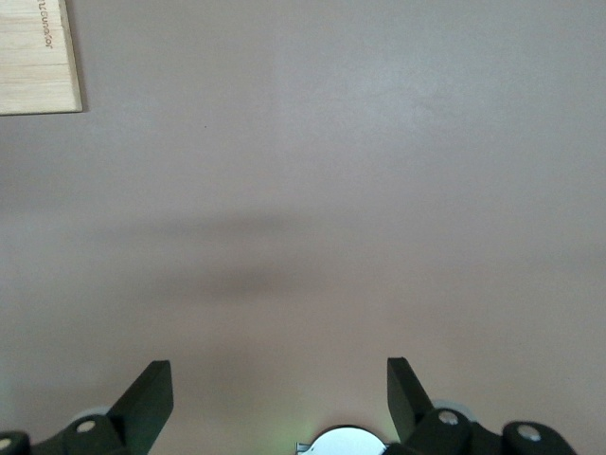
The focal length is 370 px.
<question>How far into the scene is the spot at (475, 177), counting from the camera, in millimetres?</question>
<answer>548</answer>
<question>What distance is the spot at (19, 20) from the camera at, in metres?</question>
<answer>0.522</answer>
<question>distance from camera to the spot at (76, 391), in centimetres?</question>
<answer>67.1</answer>
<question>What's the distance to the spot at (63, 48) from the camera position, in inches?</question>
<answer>20.7</answer>
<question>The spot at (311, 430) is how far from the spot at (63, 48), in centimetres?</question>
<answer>73.9</answer>
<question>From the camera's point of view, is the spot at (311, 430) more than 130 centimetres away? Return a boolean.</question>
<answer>False</answer>
